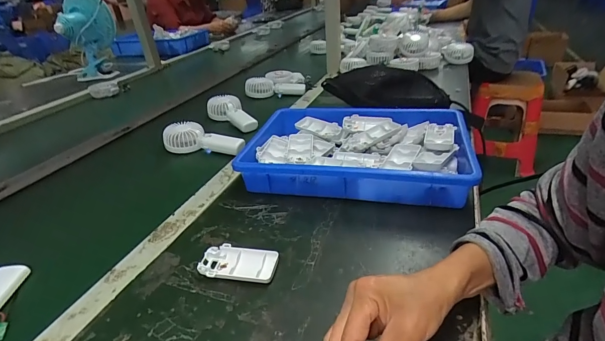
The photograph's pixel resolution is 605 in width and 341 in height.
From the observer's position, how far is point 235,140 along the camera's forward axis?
73.5 cm

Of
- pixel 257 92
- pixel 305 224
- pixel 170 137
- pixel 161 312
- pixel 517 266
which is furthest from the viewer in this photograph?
pixel 257 92

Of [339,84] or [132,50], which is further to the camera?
[132,50]

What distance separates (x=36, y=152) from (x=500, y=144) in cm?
215.4

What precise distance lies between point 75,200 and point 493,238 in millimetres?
847

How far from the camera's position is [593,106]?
2.189 meters

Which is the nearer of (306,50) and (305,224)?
(305,224)

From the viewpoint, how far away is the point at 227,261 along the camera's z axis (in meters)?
0.434

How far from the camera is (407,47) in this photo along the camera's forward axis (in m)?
1.073

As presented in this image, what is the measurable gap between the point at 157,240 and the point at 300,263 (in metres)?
0.214

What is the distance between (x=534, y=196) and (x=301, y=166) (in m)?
0.298

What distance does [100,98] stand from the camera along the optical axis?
1276 mm

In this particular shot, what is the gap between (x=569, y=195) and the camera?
300 millimetres

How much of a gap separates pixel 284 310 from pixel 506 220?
26.3 cm

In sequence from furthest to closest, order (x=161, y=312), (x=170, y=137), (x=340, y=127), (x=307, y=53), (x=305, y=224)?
(x=307, y=53)
(x=170, y=137)
(x=340, y=127)
(x=305, y=224)
(x=161, y=312)

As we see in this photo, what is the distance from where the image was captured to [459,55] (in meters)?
1.104

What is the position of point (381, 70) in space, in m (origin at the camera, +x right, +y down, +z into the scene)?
(0.193, -0.244, 0.809)

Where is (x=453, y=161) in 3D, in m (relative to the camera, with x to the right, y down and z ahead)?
(0.247, -0.015, 0.541)

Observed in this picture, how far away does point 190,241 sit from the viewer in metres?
0.483

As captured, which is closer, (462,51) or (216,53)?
(462,51)

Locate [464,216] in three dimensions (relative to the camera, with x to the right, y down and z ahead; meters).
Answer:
(0.229, 0.064, 0.468)

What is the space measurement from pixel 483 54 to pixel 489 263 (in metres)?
1.631

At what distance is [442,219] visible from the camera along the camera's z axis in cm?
47.7
